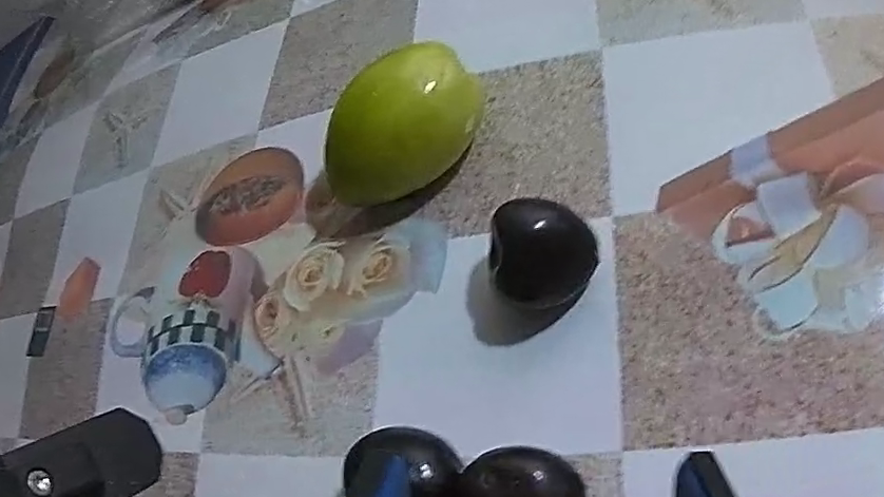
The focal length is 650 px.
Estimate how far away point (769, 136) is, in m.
0.164
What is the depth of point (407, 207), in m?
0.193
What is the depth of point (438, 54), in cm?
17.0
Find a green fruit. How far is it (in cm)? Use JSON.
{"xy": [406, 116], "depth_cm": 16.6}
